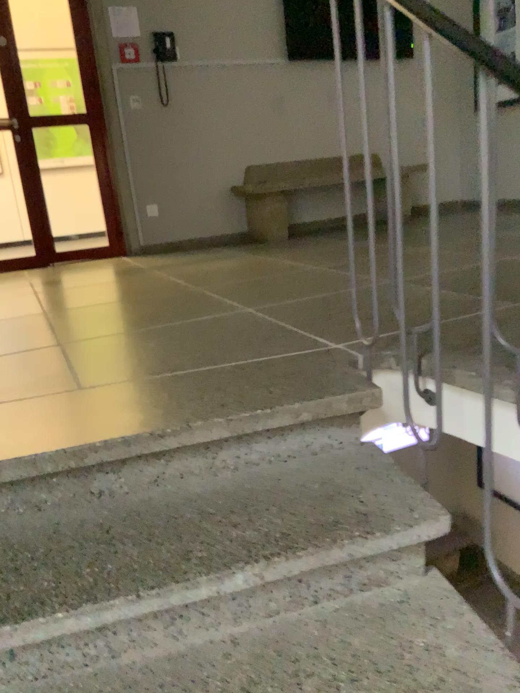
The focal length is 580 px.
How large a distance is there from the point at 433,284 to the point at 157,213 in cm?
400

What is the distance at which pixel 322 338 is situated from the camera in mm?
1820

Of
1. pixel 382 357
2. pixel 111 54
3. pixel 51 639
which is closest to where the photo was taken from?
pixel 51 639

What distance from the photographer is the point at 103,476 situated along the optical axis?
1300 millimetres

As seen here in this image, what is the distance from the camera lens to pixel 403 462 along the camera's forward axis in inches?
53.2

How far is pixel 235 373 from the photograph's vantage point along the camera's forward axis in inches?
61.0

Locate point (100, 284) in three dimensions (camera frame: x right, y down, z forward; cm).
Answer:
(-92, -32, 336)

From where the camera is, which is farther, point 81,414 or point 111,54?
point 111,54

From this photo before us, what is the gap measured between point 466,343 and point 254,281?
4.77 ft

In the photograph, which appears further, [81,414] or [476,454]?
[81,414]

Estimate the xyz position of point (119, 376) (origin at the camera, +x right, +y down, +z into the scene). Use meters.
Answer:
(-0.39, 0.10, 1.62)

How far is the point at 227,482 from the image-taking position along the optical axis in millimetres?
1309

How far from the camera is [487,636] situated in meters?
1.05

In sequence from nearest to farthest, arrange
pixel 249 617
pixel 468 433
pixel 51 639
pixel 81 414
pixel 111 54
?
1. pixel 51 639
2. pixel 249 617
3. pixel 468 433
4. pixel 81 414
5. pixel 111 54

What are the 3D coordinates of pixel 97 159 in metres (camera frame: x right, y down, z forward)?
(-1.26, -1.40, 4.53)

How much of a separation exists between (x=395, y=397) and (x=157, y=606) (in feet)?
2.96

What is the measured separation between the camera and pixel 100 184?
461 cm

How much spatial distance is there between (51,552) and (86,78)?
414 centimetres

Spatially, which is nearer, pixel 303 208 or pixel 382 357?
pixel 382 357

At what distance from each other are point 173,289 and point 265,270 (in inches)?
22.3

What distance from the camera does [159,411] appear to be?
1.35 m

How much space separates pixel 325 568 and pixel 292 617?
0.11 meters

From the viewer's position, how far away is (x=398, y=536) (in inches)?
43.2
